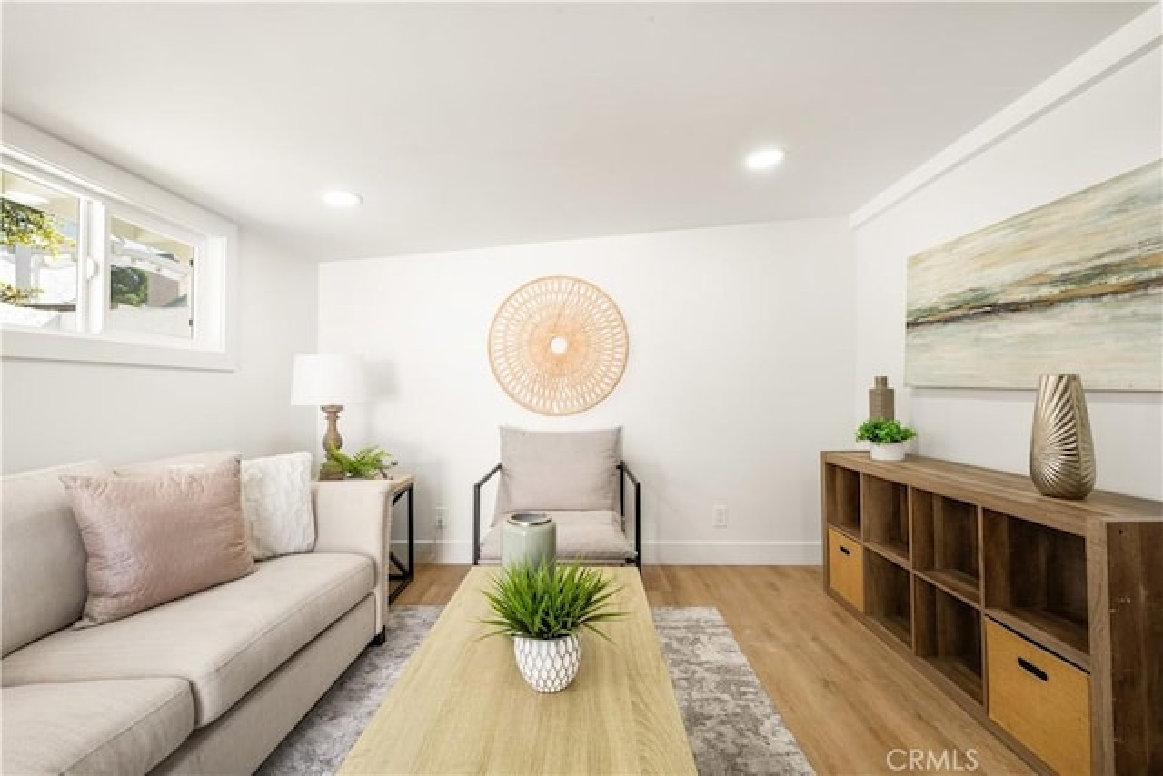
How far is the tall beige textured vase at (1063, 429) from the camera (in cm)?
143.8
